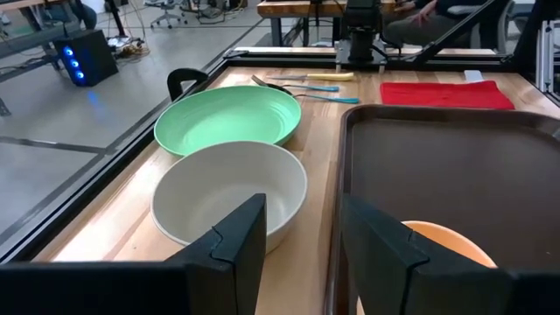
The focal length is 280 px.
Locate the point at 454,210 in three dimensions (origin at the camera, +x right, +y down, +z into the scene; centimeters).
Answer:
(21.3, 6.2, 34.7)

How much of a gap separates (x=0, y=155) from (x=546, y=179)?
304.0 centimetres

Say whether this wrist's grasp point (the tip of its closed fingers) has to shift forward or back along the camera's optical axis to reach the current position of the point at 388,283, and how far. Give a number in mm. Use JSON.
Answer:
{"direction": "back", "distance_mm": 35}

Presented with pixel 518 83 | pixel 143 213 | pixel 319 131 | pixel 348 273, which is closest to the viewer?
pixel 348 273

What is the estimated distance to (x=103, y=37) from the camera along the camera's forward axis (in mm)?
3188

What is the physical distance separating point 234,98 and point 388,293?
552 mm

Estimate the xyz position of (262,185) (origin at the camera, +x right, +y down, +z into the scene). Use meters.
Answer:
(-0.027, 0.036, 0.389)

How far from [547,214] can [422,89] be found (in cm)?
35.1

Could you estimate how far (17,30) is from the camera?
2855mm

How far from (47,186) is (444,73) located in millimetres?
2243

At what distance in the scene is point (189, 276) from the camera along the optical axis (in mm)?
40

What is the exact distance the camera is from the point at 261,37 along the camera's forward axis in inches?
153.56

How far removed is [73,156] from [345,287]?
7.899 ft

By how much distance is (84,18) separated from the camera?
3.305 metres

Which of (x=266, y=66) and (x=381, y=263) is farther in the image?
(x=266, y=66)

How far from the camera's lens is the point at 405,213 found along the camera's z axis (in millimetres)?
349

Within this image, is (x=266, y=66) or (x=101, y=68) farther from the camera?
(x=101, y=68)

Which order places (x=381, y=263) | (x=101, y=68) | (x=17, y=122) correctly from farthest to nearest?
(x=101, y=68), (x=17, y=122), (x=381, y=263)

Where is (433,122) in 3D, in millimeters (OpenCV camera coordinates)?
(274, -67, 510)

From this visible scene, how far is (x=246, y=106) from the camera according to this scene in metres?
0.577

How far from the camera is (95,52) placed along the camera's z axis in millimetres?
3122

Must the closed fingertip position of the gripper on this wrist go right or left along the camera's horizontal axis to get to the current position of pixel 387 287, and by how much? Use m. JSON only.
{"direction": "right", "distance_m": 0.018}

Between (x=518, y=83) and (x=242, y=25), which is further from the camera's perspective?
(x=242, y=25)

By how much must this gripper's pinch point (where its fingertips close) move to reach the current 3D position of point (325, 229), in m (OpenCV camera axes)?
(0.041, 0.065, 0.230)

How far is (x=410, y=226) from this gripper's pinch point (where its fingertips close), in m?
0.153

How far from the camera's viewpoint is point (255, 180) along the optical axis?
39.1 centimetres

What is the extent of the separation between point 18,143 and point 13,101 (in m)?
1.054
